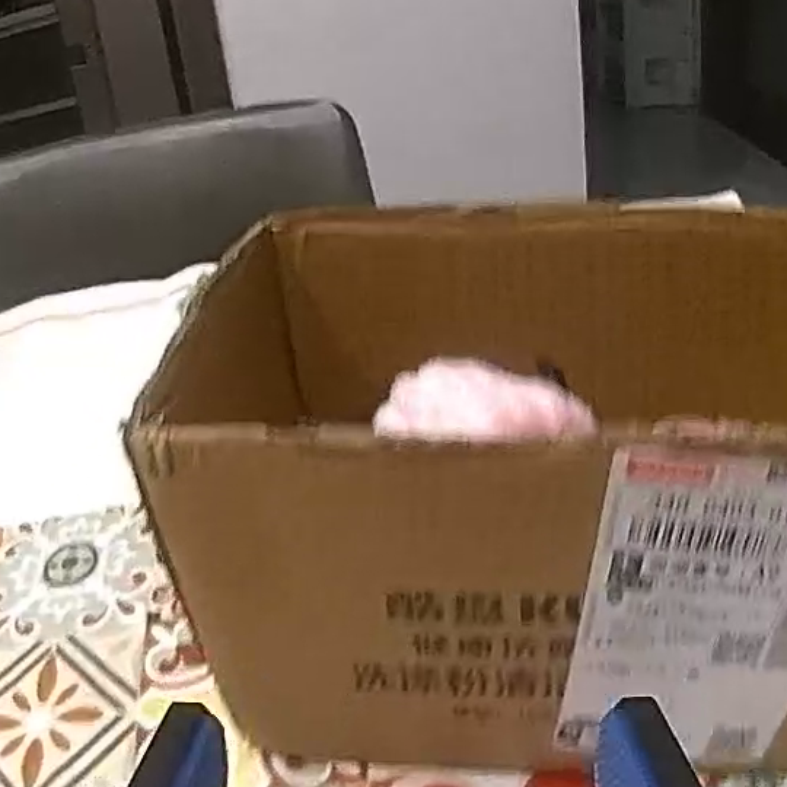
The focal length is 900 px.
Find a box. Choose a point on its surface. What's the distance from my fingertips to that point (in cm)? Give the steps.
Where the fingertips would meet: pixel (416, 732), depth ≈ 12.9 cm
Box: pixel (541, 588), depth ≈ 24.4 cm
Ahead = object depth - fingertip depth = 24.4 - 12.9 = 11.5 cm
Right of the fingertips ≈ 3.5 cm
Down from the fingertips ≈ -0.8 cm
Straight-line distance = √(ahead² + right² + down²) = √(11.5² + 3.5² + (-0.8)²) = 12.0 cm
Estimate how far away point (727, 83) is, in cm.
308.7
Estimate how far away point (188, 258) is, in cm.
71.1
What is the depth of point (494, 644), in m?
0.26
